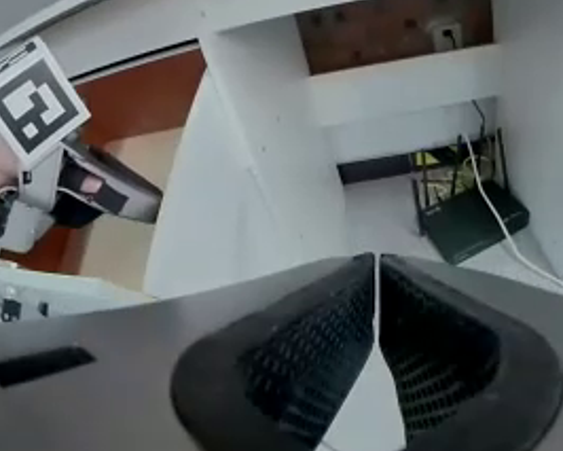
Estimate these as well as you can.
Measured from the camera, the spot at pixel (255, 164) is 0.451m away.
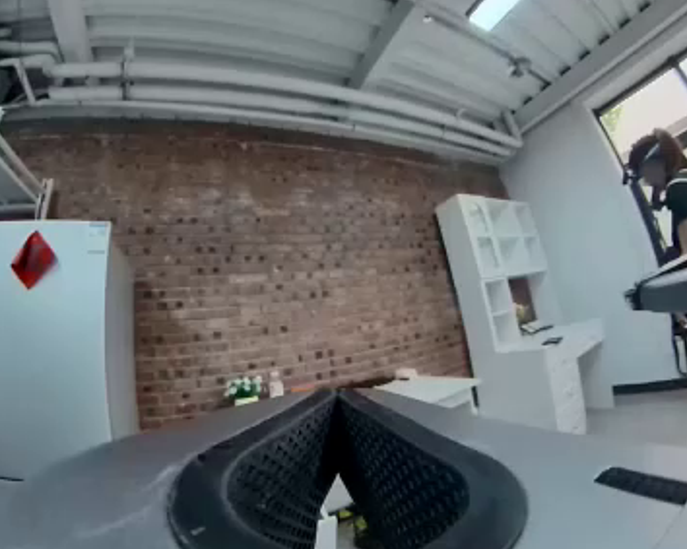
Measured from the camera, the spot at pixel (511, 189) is 2.801m away.
